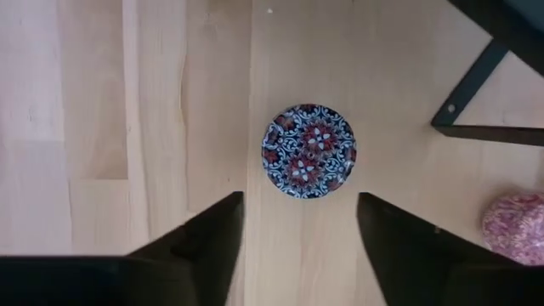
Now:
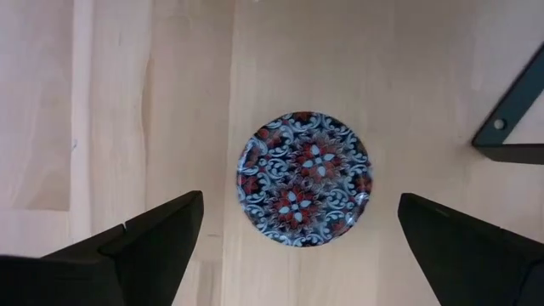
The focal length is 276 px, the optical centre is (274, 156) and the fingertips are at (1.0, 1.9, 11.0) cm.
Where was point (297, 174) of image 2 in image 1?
[304, 148]
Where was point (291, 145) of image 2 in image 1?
[300, 128]
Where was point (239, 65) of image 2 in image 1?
[256, 65]
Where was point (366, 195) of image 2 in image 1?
[352, 162]
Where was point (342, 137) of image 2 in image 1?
[336, 122]
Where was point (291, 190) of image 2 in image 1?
[300, 159]
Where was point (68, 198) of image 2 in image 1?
[126, 170]
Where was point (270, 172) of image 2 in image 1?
[286, 147]
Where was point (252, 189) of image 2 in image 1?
[273, 159]
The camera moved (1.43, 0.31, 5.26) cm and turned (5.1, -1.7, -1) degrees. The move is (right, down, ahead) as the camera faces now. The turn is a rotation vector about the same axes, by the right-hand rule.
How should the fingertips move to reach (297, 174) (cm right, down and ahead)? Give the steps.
Match in image 1: (304, 148)
Lens distortion: small
With the camera's turn undone = (304, 148) rotated by (-5.1, 1.7, 1) degrees = (312, 173)
Parallax in x = 312 - 297 = 15 px
Pixels from centre = 312 - 274 = 38 px
Depth = (focal length * move right - pixels from centre * move ahead) / parallax = (276 * 1.43 - 38 * 5.26) / 15 = (394.68 - 199.88) / 15 = 194.8 / 15 = 13.0 cm
Right of the camera = (x - centre x) * depth / focal length = (297 - 274) * 13.0 / 276 = 1.1 cm
Down from the camera = (y - centre y) * depth / focal length = (174 - 156) * 13.0 / 276 = 0.8 cm
Offset = (right, down, depth) - fingertips = (1.1, 0.8, 13.0) - (1.0, 1.9, 11.0) = (0.1, -1.1, 2.0) cm
Between the fingers? no
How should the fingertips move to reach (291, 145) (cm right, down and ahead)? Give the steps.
Match in image 1: (300, 128)
Lens distortion: small
With the camera's turn undone = (300, 128) rotated by (-5.1, 1.7, 1) degrees = (308, 153)
Parallax in x = 308 - 291 = 17 px
Pixels from centre = 308 - 274 = 34 px
Depth = (focal length * move right - pixels from centre * move ahead) / parallax = (276 * 1.43 - 34 * 5.26) / 17 = (394.68 - 178.84) / 17 = 215.84 / 17 = 12.7 cm
Right of the camera = (x - centre x) * depth / focal length = (291 - 274) * 12.7 / 276 = 0.8 cm
Down from the camera = (y - centre y) * depth / focal length = (145 - 156) * 12.7 / 276 = -0.5 cm
Offset = (right, down, depth) - fingertips = (0.8, -0.5, 12.7) - (1.0, 1.9, 11.0) = (-0.2, -2.4, 1.7) cm
Between the fingers? no
